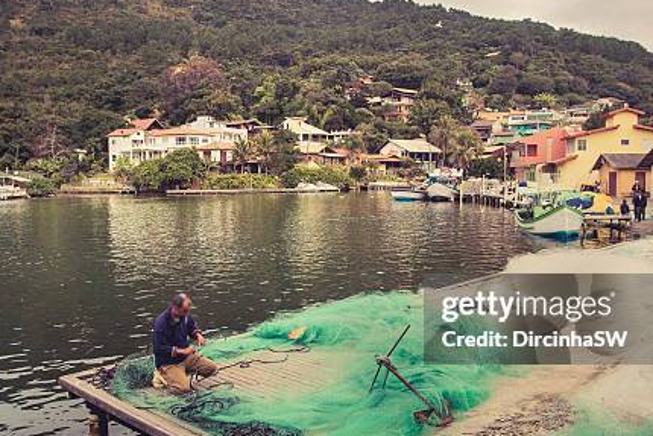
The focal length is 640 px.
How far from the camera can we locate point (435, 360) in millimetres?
9249

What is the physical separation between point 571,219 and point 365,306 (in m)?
22.3

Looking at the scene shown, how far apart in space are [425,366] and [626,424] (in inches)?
115

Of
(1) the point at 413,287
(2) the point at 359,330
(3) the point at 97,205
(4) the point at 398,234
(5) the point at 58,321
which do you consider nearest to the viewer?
(2) the point at 359,330

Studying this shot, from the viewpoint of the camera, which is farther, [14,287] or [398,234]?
[398,234]

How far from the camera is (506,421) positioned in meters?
7.60

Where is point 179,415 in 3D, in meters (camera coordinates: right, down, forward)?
(-1.95, 2.63, 8.55)

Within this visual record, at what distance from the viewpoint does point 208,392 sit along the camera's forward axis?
9211mm

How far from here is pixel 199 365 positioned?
379 inches

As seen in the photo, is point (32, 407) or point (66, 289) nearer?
point (32, 407)

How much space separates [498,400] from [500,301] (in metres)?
2.89

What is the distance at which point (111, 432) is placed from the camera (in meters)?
10.7

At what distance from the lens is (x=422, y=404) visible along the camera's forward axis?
7.91m

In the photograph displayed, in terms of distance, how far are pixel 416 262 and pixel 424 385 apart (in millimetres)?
19763

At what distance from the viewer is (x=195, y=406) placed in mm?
8745

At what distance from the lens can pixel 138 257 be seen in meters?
29.8

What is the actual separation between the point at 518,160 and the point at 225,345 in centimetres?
6351

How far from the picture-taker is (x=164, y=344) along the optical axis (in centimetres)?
929

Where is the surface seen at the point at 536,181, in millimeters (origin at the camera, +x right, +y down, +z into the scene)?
(20370, -3519, 61343)

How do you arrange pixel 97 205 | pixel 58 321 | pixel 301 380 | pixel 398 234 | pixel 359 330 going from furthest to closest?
pixel 97 205, pixel 398 234, pixel 58 321, pixel 359 330, pixel 301 380

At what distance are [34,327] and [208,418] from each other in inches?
448

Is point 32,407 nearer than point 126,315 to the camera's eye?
Yes

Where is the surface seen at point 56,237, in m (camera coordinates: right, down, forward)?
(-15.79, 1.16, 37.76)
